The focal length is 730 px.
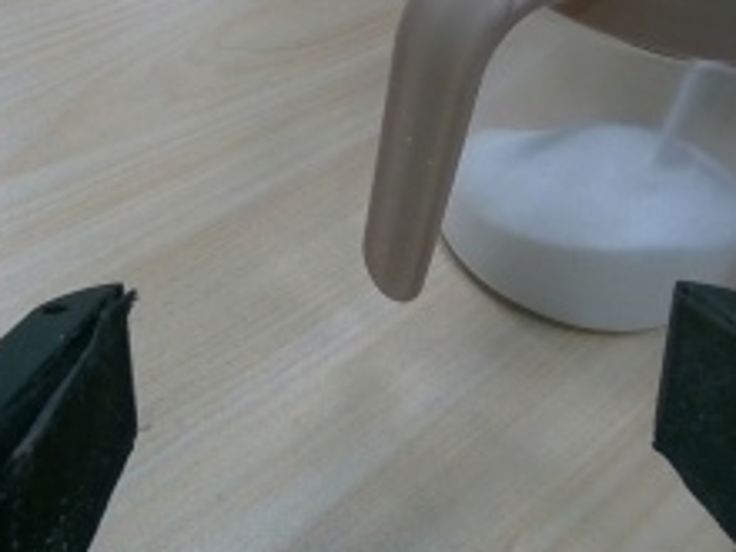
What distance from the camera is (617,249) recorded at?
0.532ft

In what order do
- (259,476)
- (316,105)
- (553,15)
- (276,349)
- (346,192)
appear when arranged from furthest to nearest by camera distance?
(316,105), (346,192), (276,349), (259,476), (553,15)

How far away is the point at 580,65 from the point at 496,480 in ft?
0.28

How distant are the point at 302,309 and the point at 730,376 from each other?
111mm

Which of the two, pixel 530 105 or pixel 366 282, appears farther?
pixel 366 282

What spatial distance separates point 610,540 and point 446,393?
4.5 cm

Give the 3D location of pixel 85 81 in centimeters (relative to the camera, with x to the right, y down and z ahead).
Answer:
(-9.3, -6.3, 23.3)

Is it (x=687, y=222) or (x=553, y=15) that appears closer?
(x=553, y=15)

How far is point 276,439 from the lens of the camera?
0.16 m

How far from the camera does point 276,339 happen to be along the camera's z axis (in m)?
0.17

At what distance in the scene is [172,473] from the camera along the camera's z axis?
149mm

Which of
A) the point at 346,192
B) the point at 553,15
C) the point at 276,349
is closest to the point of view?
the point at 553,15

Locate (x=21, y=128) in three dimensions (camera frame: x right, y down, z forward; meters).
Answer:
(-0.105, -0.045, 0.216)

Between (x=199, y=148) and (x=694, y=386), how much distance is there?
163 mm

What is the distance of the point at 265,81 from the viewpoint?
24.0 centimetres

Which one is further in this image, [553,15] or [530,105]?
[530,105]

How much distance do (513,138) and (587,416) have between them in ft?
0.21

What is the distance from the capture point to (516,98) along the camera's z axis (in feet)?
0.49

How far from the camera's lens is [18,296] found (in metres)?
0.17

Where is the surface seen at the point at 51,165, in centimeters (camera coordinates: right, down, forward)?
(-9.2, -3.2, 20.6)

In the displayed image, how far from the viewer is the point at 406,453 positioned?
0.512 feet

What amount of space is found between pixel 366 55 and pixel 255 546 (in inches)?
6.89

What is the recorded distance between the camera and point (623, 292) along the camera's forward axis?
17.0cm
